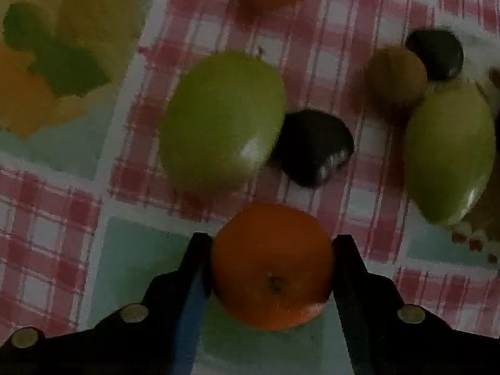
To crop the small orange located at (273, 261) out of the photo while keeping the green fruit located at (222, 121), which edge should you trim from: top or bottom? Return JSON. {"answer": "bottom"}
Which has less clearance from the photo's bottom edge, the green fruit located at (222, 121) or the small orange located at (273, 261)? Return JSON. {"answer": "the small orange"}
